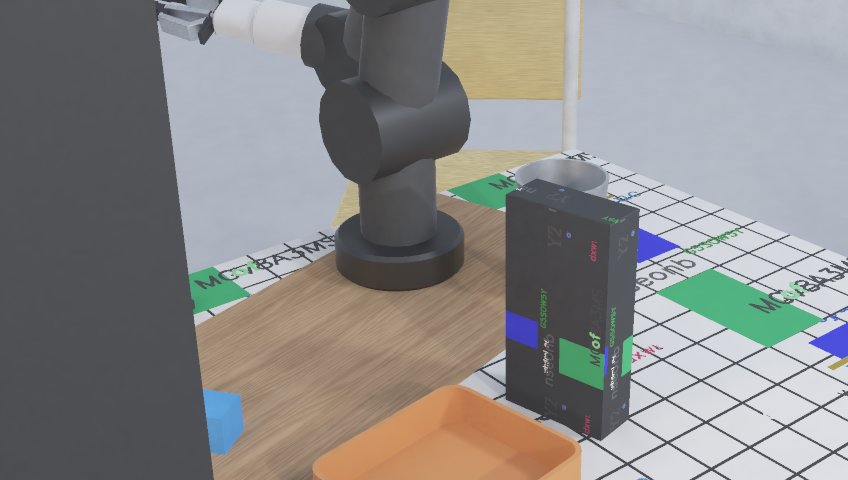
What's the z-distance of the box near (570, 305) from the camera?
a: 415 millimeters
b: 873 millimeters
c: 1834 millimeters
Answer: b: 873 millimeters
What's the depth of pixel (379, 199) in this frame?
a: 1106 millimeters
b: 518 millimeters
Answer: a: 1106 millimeters
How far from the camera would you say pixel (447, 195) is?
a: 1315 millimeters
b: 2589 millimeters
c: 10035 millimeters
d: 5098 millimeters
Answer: a: 1315 millimeters
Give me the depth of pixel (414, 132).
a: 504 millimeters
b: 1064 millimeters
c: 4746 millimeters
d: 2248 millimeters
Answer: b: 1064 millimeters
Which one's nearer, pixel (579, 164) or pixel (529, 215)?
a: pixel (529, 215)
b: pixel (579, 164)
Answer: a: pixel (529, 215)
